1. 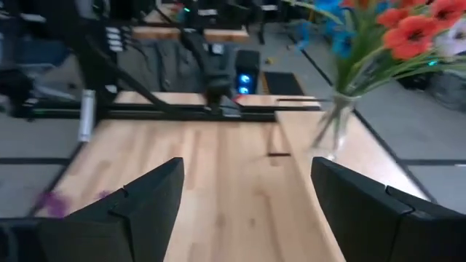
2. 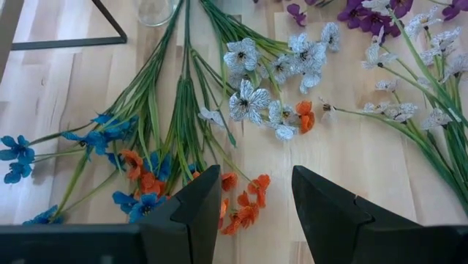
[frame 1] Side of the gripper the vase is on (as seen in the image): right
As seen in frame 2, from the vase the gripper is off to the right.
